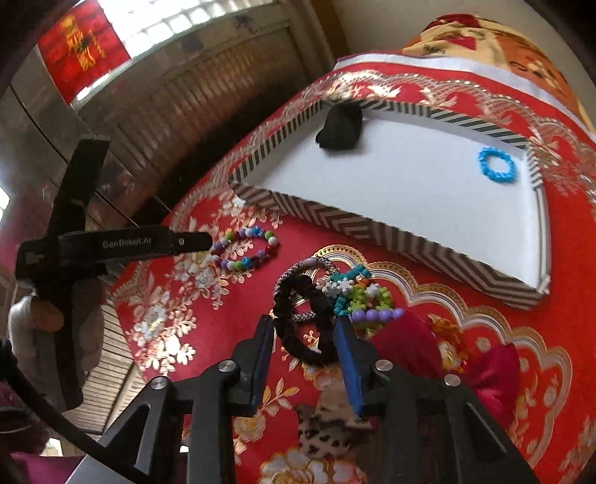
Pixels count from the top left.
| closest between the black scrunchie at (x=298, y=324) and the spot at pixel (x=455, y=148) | The black scrunchie at (x=298, y=324). |
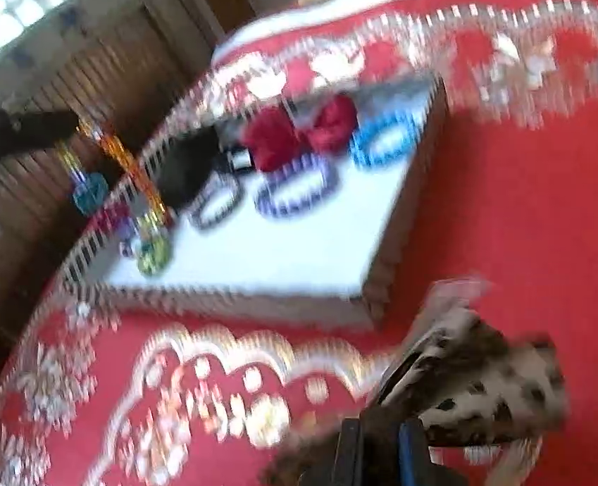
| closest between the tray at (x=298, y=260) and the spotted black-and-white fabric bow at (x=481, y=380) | The spotted black-and-white fabric bow. |
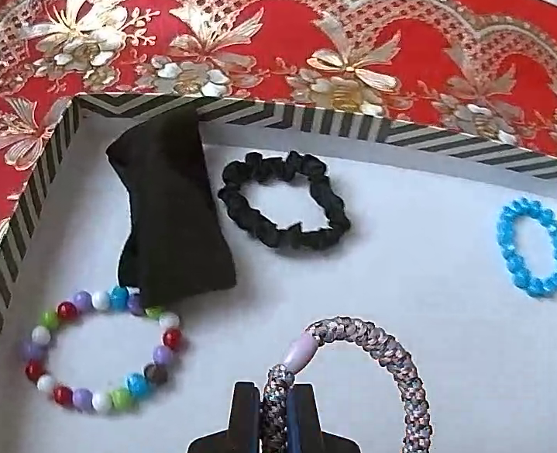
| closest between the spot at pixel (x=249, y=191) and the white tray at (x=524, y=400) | The white tray at (x=524, y=400). |
